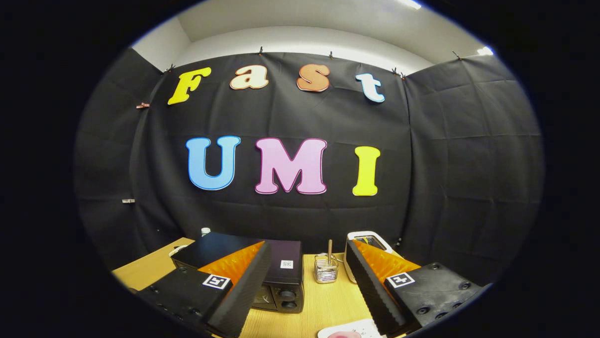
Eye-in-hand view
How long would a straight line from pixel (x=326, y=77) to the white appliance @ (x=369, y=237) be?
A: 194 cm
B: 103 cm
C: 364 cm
B
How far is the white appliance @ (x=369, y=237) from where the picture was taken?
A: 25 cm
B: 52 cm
B
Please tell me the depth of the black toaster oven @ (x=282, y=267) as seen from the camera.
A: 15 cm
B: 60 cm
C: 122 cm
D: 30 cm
D
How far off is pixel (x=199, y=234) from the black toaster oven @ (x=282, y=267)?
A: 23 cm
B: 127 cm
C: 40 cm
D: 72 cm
D
